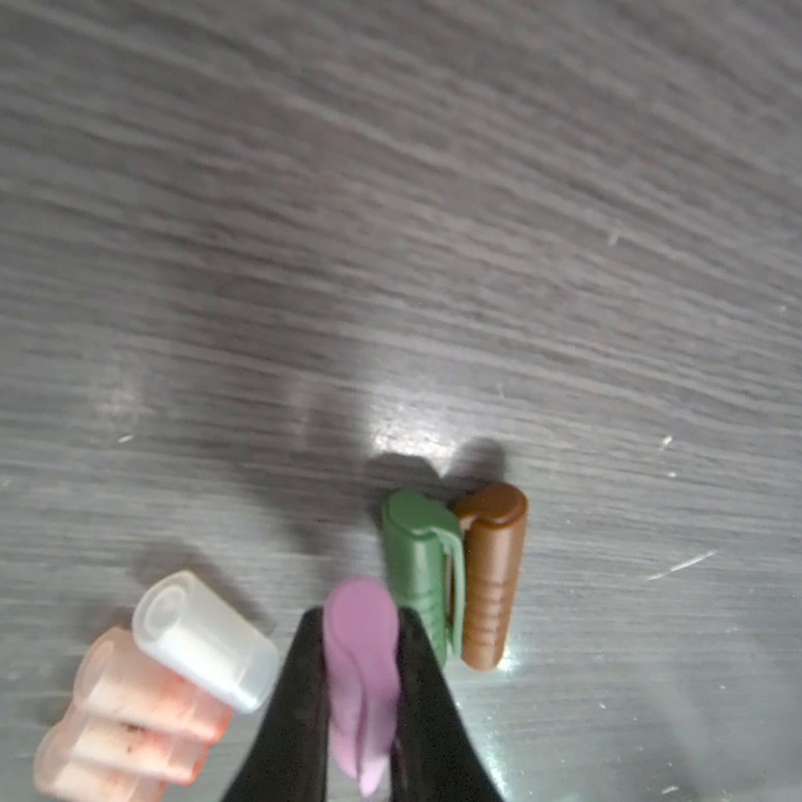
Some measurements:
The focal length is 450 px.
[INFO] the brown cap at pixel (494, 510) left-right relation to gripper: right
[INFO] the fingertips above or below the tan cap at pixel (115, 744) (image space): above
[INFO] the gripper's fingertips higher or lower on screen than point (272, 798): higher
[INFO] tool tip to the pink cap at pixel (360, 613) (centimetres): 1.9
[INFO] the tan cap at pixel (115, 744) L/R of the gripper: left
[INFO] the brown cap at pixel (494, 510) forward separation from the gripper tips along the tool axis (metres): 0.012
